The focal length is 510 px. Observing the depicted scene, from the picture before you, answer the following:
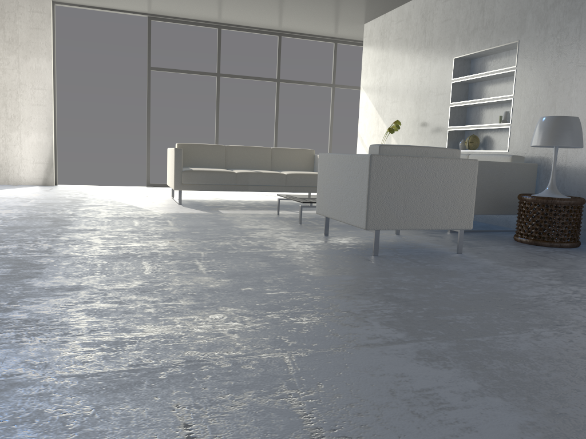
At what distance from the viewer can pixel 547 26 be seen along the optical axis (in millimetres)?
4212

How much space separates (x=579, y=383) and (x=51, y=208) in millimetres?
4394

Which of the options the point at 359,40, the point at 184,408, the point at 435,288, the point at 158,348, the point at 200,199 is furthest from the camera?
the point at 359,40

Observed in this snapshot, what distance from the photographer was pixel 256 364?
1.38 metres

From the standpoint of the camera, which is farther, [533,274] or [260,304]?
[533,274]

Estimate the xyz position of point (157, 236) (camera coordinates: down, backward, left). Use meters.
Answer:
(0.11, -3.34, 0.89)

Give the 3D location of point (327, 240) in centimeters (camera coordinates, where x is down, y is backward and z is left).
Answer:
(14, -348, -23)

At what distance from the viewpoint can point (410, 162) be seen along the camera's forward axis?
2967mm

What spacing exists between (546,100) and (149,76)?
17.8ft

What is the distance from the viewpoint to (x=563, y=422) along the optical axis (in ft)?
3.74

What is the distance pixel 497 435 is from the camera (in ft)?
3.52

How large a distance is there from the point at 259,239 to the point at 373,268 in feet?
3.28

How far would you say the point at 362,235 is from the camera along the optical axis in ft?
12.3

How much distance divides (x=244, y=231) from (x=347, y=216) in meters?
0.90

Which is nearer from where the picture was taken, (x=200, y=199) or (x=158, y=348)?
(x=158, y=348)

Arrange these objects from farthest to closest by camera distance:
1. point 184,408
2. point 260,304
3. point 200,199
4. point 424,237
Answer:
point 200,199
point 424,237
point 260,304
point 184,408

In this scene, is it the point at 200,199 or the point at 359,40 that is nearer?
the point at 200,199

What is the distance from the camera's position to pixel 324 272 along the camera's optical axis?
250 cm

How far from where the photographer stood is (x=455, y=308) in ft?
6.53

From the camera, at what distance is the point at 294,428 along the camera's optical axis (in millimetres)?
1063

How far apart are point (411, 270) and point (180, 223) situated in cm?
204

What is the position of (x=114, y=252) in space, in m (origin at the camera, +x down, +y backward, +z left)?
(0.18, -2.76, 0.97)

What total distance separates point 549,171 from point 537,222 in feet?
1.69
